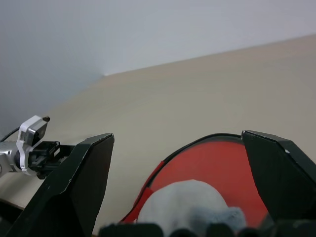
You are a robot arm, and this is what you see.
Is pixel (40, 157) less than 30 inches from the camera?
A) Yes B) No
A)
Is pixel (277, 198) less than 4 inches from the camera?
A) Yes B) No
A)
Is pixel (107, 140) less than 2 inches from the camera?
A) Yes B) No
B)
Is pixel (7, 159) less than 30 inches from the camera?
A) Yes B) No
A)
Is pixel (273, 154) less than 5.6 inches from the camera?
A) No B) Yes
B)
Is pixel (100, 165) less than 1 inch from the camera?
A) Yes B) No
B)
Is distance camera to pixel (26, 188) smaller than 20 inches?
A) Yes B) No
A)
